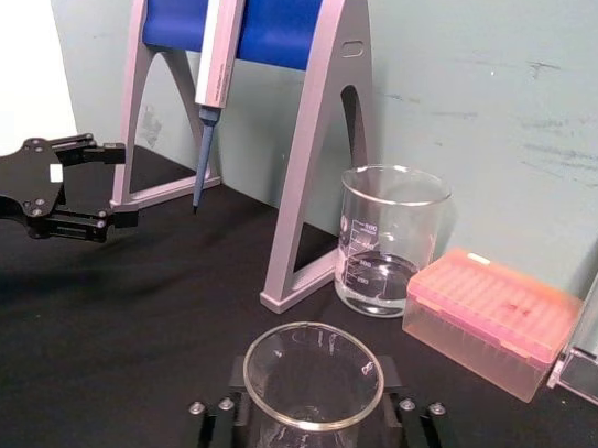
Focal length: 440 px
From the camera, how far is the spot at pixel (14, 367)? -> 317 mm.
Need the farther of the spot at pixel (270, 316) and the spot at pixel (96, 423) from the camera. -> The spot at pixel (270, 316).
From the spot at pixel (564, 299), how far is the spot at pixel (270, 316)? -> 242 mm.
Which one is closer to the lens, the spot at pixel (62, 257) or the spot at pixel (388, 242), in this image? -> The spot at pixel (388, 242).
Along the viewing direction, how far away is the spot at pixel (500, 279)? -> 368 mm.
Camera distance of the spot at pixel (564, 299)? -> 344 mm.
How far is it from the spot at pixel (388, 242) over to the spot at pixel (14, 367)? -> 305 mm.
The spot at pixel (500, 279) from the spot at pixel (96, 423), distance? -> 328 mm.
